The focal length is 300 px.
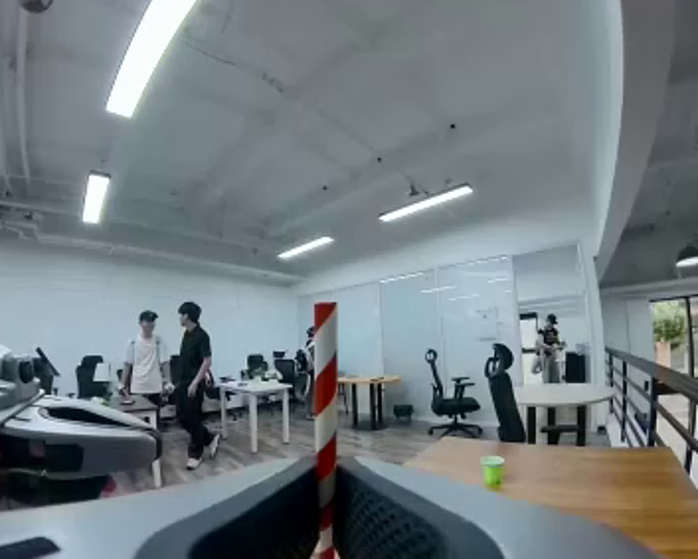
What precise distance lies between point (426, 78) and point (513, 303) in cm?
291.7

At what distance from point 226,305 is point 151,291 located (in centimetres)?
142.8

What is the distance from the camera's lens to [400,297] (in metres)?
4.91

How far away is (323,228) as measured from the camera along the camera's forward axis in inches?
231.04

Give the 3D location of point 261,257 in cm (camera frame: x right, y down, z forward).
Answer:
(-174.9, -46.0, 592.2)

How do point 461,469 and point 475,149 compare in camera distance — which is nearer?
point 461,469

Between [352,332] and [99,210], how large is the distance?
4.29m

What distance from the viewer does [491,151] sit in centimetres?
364.7

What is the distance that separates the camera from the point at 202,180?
4270mm

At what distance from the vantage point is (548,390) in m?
2.25

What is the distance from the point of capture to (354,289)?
5540mm

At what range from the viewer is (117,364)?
3.86m

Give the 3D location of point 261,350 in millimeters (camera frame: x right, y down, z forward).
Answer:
(-1783, 1437, 5834)

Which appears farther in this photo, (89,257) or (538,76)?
(89,257)

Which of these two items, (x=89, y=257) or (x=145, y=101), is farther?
(x=89, y=257)

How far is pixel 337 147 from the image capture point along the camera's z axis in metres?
3.82

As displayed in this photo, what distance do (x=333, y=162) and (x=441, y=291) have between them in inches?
96.83
